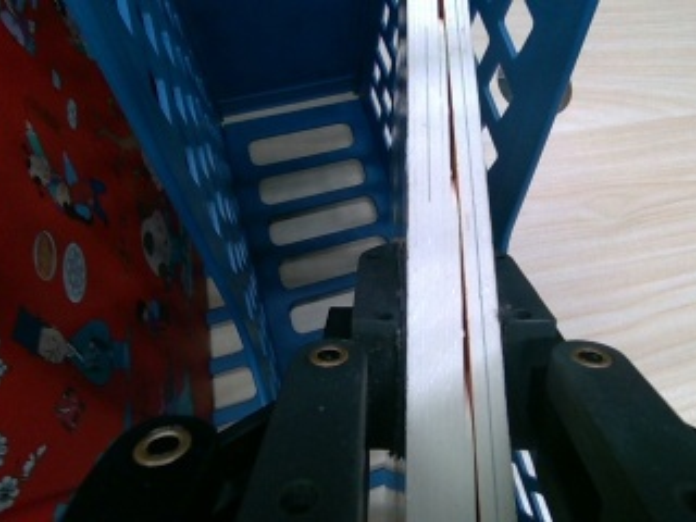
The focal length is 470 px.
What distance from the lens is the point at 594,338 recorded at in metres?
0.245

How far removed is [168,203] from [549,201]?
0.667 feet

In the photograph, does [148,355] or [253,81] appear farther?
[253,81]

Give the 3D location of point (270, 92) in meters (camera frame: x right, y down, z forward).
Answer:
(-0.042, -0.094, 0.268)

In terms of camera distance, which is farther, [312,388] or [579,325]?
[579,325]

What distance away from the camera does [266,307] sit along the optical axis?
0.242 meters

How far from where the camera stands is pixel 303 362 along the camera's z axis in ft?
0.242

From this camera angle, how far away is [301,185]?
264 millimetres

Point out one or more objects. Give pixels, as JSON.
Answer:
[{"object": "thin book", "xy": [449, 218]}]

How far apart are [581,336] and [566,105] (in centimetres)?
14.5

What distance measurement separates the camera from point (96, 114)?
16.8cm

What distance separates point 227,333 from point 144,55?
166mm

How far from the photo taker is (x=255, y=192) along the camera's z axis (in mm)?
259

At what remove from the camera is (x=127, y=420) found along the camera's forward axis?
0.154 meters

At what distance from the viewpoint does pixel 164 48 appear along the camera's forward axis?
0.125 m

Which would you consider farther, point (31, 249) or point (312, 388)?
point (31, 249)

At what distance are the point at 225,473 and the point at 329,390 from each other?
0.018 meters

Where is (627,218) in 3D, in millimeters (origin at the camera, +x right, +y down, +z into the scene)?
(166, -25, 266)
